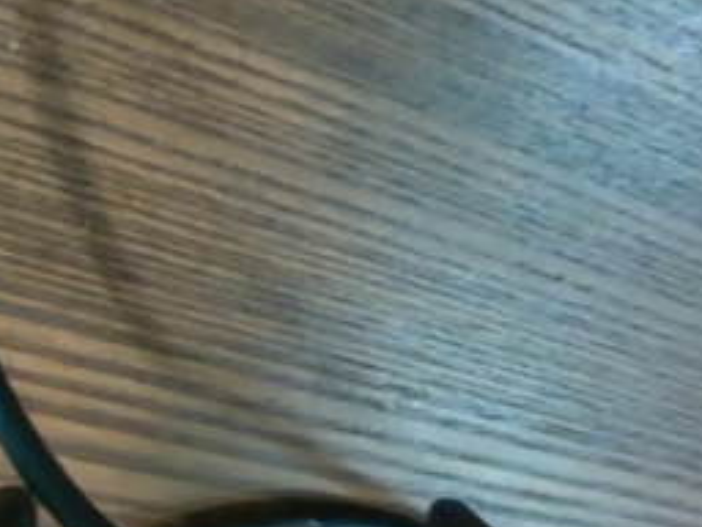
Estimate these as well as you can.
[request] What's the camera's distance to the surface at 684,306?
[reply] 15.0 centimetres.
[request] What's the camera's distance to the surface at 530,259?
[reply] 13.6 centimetres.
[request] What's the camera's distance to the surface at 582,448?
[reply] 16.3 centimetres.
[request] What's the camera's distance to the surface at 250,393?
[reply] 13.7 centimetres.
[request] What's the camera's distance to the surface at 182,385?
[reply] 13.3 centimetres.
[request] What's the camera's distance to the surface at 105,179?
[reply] 11.1 centimetres.
